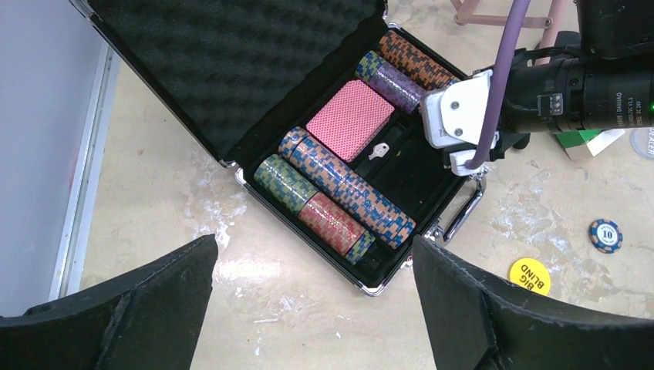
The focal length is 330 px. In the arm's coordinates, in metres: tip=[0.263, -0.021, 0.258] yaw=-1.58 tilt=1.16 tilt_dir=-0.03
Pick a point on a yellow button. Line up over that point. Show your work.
Yellow button: pixel (527, 273)
Spot straight below the gripper: (312, 275)
Error right in the image ~ 0.258 m
Error up in the image ~ 0.003 m
Image right, in the arm's axes = (cos(yaw), sin(yaw)) = (cos(-1.58), sin(-1.58)) = (-0.009, -1.000)
Image up, in the arm's axes = (-sin(yaw), cos(yaw)) = (1.000, -0.009)
Move = error right * image right + error up * image up = 0.258 * (-0.009, -1.000) + 0.003 * (1.000, -0.009) = (0.001, -0.258) m
New position = tip + move = (0.263, -0.021) + (0.001, -0.258) = (0.264, -0.279) m
Distance to move = sqrt(0.001**2 + (-0.258)**2) = 0.258 m
Lined up before moving (within 0.02 m)? 0.258 >= 0.02, so no
